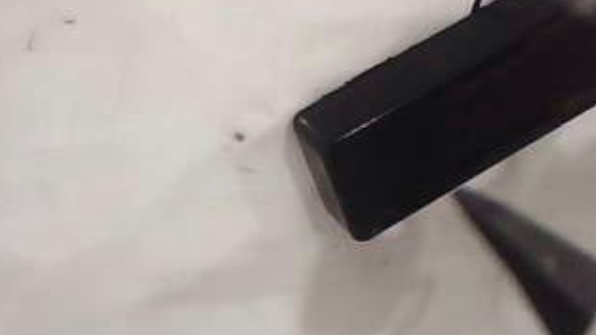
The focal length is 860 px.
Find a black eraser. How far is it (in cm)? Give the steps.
Pixel: (465, 101)
Edges: (432, 37), (503, 158)
Span in pixels = sqrt((503 - 432)^2 + (158 - 37)^2) = 140 px
Actual span ≈ 5.4 cm
Distance from the camera = focal length * actual span / span in pixels = 860 * 5.4 / 140 = 33.2 cm
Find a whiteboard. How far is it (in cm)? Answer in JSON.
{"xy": [29, 16], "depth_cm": 25.7}
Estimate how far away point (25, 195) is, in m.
0.280
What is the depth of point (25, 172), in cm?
27.7
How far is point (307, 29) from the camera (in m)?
0.301
